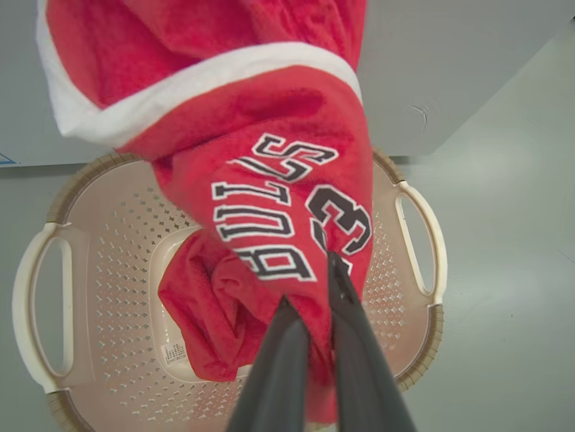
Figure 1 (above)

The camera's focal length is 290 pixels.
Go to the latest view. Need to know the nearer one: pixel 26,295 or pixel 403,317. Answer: pixel 26,295
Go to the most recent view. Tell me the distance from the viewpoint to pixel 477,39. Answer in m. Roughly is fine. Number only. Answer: 0.21
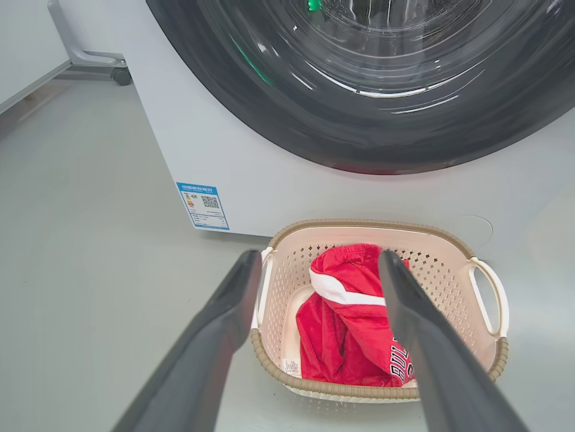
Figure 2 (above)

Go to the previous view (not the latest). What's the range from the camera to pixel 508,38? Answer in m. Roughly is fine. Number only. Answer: 0.21
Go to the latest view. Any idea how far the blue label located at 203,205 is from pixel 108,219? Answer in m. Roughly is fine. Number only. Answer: 0.24
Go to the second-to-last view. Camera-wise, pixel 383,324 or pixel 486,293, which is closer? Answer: pixel 383,324
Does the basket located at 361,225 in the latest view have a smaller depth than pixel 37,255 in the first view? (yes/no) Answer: no
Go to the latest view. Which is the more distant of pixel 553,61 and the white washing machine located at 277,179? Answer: white washing machine located at 277,179
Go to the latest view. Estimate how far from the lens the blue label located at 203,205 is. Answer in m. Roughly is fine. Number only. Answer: 0.52
